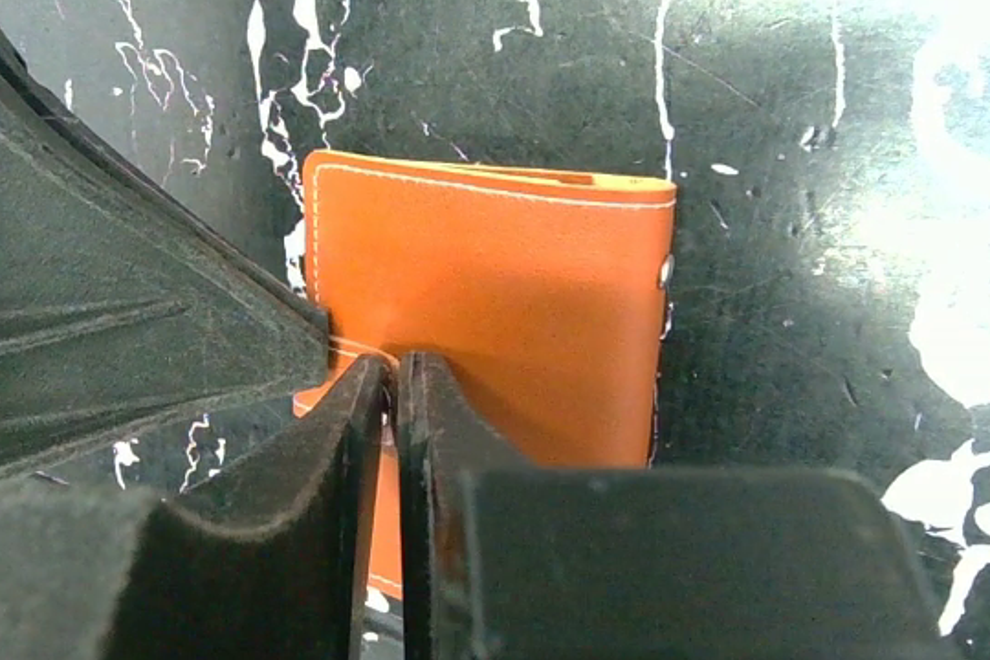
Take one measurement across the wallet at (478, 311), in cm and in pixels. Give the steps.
True size ≈ 7.4 cm
Endpoints: (310, 297), (663, 327)
Apparent size = sqrt((663 - 310)^2 + (327 - 297)^2) = 354 px
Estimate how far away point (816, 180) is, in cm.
12.5
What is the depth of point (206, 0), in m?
0.168
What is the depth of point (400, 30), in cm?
15.0
